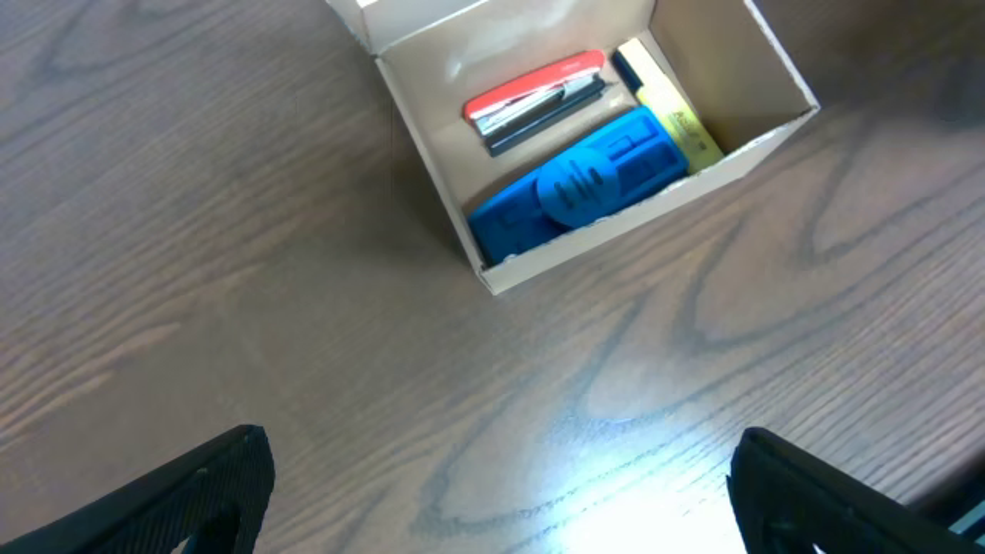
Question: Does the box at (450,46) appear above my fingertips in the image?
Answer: yes

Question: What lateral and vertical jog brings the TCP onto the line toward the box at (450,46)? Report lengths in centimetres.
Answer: left: 2.7 cm, then up: 6.5 cm

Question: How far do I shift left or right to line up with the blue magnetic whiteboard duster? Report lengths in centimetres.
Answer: right: 7.9 cm

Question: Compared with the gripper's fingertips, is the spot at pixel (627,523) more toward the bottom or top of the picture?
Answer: bottom

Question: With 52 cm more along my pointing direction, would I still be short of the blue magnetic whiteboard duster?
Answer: no

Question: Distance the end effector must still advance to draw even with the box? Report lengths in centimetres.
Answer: 24.8 cm

